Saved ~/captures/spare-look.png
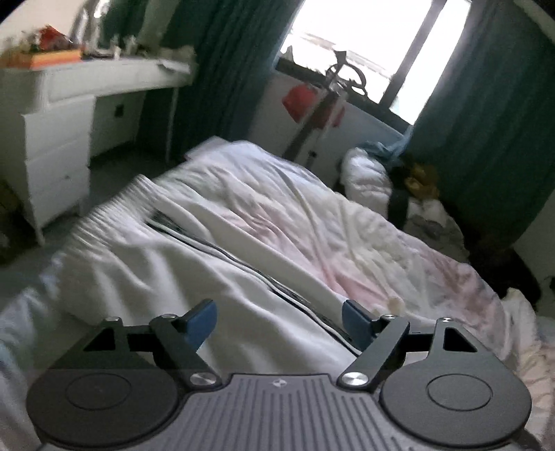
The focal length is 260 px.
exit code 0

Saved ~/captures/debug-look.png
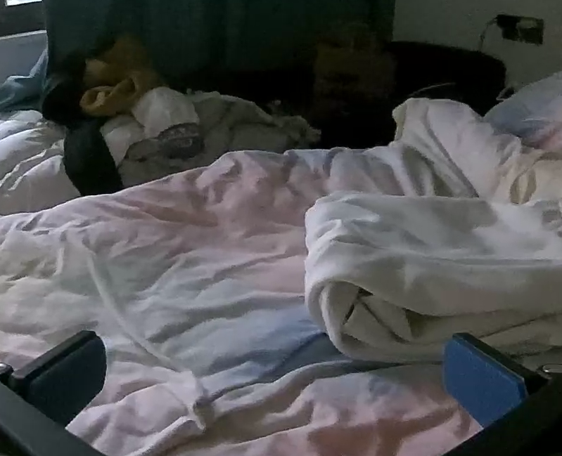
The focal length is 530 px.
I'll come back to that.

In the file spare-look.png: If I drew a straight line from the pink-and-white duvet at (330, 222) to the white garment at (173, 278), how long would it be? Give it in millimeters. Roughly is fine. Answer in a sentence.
Measured point to point, the pink-and-white duvet at (330, 222) and the white garment at (173, 278) are 435 millimetres apart.

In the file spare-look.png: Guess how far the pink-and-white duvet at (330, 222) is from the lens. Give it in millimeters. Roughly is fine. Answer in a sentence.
The camera depth at the pink-and-white duvet at (330, 222) is 591 millimetres.

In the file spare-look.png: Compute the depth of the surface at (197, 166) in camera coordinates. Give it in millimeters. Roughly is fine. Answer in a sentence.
From where the picture was taken, the surface at (197, 166) is about 525 millimetres away.

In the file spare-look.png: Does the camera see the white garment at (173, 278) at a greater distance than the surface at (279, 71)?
No.

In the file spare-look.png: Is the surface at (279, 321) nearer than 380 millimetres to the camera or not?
Yes.

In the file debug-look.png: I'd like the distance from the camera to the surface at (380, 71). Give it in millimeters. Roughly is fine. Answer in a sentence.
The z-distance from the camera to the surface at (380, 71) is 1872 millimetres.

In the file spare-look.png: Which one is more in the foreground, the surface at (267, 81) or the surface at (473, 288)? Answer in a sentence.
Of the two, the surface at (267, 81) and the surface at (473, 288), the one nearest the camera is the surface at (473, 288).

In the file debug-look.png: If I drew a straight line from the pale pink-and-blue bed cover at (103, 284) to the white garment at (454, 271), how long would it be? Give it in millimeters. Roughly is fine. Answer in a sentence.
The direct distance between the pale pink-and-blue bed cover at (103, 284) and the white garment at (454, 271) works out to 398 millimetres.

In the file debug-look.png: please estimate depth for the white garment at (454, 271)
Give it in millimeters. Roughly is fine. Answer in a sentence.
In camera coordinates, the white garment at (454, 271) has a depth of 506 millimetres.

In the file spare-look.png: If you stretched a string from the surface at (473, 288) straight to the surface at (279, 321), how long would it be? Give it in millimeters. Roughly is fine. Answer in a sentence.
A string stretched from the surface at (473, 288) to the surface at (279, 321) would measure 732 millimetres.

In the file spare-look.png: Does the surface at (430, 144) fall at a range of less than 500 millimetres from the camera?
No.

